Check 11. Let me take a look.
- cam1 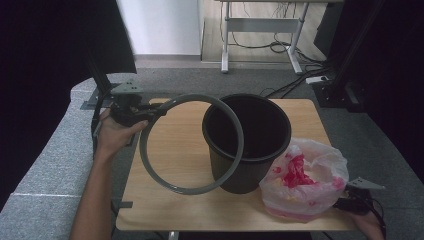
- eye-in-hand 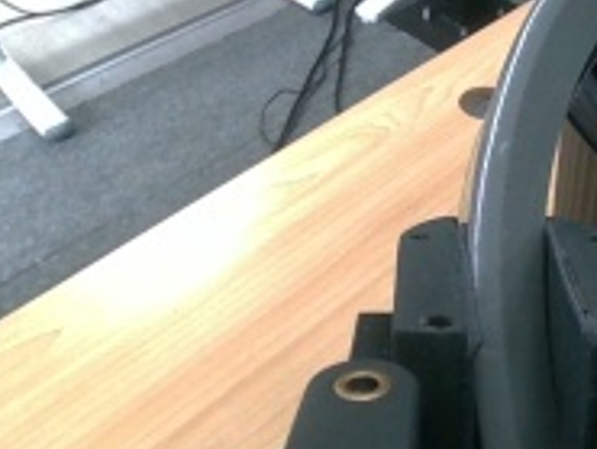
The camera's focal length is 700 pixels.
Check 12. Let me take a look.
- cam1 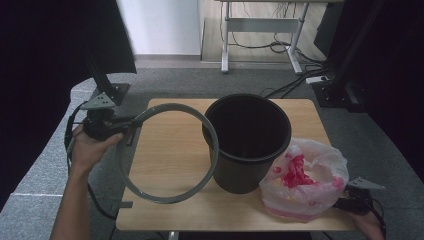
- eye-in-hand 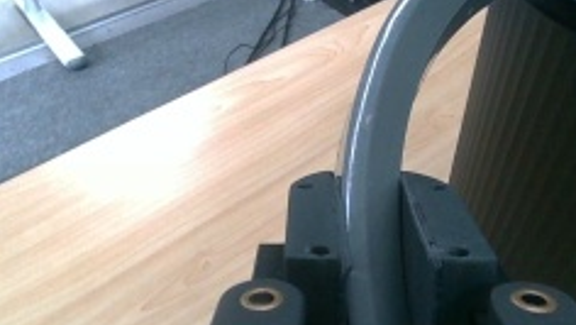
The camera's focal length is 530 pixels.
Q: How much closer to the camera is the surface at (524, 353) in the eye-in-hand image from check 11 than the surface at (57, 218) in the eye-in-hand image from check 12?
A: 0.40 m
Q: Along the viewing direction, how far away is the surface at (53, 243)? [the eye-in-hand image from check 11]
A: Approximately 1.49 m
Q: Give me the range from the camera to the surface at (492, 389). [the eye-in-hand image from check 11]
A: Approximately 0.08 m
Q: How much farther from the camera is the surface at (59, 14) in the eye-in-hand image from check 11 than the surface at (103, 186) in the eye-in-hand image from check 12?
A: 1.59 m
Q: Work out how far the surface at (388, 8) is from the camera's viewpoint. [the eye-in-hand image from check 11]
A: Approximately 1.91 m
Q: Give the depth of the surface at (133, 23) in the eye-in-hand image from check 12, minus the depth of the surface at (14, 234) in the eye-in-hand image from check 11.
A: 0.33 m
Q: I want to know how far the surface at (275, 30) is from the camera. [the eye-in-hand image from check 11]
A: Approximately 1.93 m
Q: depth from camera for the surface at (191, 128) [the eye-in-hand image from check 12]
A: Approximately 0.57 m
